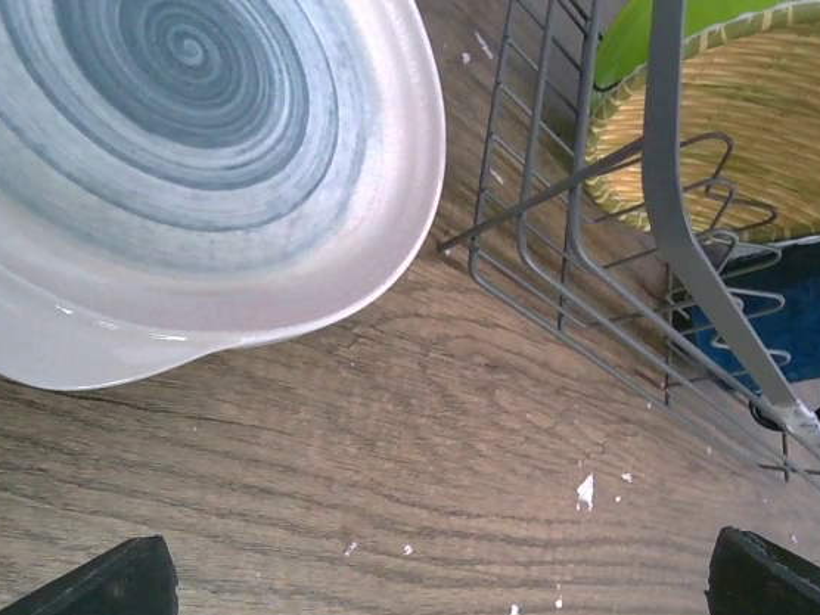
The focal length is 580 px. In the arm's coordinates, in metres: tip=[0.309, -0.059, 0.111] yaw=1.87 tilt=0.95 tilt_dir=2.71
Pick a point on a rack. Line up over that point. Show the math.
Rack: pixel (614, 288)
Where the gripper would land: (205, 533)
Error right in the image ≈ 0.105 m
Error up in the image ≈ 0.079 m
Image right, in the arm's axes = (cos(yaw), sin(yaw)) = (cos(1.87), sin(1.87)) = (-0.295, 0.956)
Image up, in the arm's axes = (-sin(yaw), cos(yaw)) = (-0.956, -0.295)
Move = error right * image right + error up * image up = 0.105 * (-0.295, 0.956) + 0.079 * (-0.956, -0.295) = (-0.106, 0.077) m
Goal = tip + move = (0.309, -0.059) + (-0.106, 0.077) = (0.203, 0.018) m
Distance to move = sqrt((-0.106)^2 + 0.077^2) = 0.131 m
Lined up to begin with (within 0.02 m)? 0.131 >= 0.02, so no
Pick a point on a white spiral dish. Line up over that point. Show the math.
White spiral dish: pixel (198, 177)
Where the gripper would land: (205, 533)
Error right in the image ≈ -0.015 m
Error up in the image ≈ 0.103 m
Image right, in the arm's axes = (cos(yaw), sin(yaw)) = (cos(1.87), sin(1.87)) = (-0.295, 0.956)
Image up, in the arm's axes = (-sin(yaw), cos(yaw)) = (-0.956, -0.295)
Move = error right * image right + error up * image up = -0.015 * (-0.295, 0.956) + 0.103 * (-0.956, -0.295) = (-0.094, -0.045) m
Goal = tip + move = (0.309, -0.059) + (-0.094, -0.045) = (0.215, -0.104) m
Distance to move = sqrt((-0.094)^2 + (-0.045)^2) = 0.104 m
Lined up to begin with (within 0.02 m)? 0.104 >= 0.02, so no
